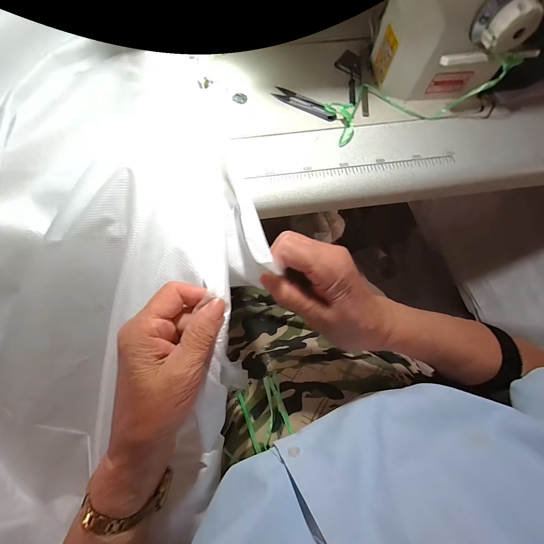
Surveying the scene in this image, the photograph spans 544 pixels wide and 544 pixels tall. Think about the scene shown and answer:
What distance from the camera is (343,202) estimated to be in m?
0.35

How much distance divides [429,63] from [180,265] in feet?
1.28

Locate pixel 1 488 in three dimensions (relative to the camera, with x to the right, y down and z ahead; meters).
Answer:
(-0.342, 0.273, 0.334)

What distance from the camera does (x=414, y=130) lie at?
0.36 m

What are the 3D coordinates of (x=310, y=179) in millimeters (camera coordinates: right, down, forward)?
(50, -119, 342)

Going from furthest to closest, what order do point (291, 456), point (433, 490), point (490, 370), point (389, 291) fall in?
point (389, 291)
point (490, 370)
point (291, 456)
point (433, 490)

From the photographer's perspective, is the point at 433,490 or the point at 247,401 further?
the point at 247,401

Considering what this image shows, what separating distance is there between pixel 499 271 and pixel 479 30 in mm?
438

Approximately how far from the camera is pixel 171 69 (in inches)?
13.98

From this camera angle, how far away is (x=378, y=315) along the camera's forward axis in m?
0.22

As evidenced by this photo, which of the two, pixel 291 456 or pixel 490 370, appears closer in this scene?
pixel 291 456

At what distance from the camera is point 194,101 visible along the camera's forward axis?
14.23 inches

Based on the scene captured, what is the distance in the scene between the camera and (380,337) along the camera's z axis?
22.2cm

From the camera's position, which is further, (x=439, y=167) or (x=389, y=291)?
(x=389, y=291)

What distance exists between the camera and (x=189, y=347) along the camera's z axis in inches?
7.02

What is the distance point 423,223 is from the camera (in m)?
0.71

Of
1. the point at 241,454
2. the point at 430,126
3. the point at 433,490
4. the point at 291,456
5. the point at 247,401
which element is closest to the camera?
the point at 433,490

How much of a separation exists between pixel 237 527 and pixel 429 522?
0.379 feet

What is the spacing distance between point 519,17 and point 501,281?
0.45 meters

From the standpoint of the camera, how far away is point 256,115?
37.3 centimetres

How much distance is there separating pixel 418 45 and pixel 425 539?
46.5cm

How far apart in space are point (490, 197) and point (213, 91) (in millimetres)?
584

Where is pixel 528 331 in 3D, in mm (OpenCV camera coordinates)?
(493, 115, 508)
